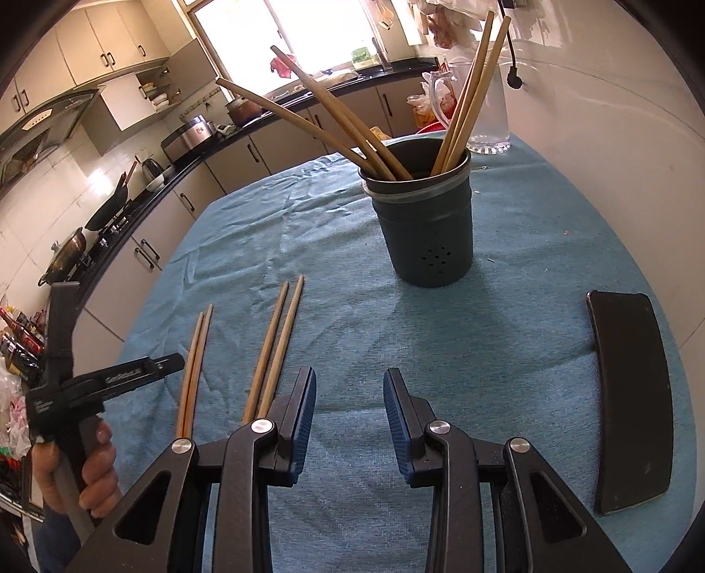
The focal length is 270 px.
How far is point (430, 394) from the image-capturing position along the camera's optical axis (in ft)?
0.538

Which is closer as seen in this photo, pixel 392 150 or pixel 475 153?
pixel 392 150

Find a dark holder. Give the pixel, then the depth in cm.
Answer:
(425, 238), 17.8 cm

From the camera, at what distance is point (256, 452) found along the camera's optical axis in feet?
0.219

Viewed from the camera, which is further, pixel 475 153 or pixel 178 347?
pixel 475 153

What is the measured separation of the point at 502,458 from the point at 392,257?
0.183m

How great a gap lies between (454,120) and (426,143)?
3.4cm

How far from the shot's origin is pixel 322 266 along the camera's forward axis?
0.280 m

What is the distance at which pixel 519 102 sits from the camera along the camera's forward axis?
1.356 ft

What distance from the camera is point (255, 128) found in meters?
1.205

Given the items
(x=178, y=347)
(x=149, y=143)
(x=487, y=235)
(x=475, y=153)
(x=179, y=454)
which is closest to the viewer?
(x=179, y=454)

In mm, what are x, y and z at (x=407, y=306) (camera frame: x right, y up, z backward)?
(48, -2, -213)

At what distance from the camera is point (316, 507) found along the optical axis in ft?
0.448

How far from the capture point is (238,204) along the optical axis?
1.649ft

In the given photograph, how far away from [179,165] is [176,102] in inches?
27.77

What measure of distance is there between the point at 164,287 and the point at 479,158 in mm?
555

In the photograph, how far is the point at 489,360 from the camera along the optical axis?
162 millimetres

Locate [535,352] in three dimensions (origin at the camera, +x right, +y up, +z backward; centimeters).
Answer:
(12.9, -3.3, -15.1)
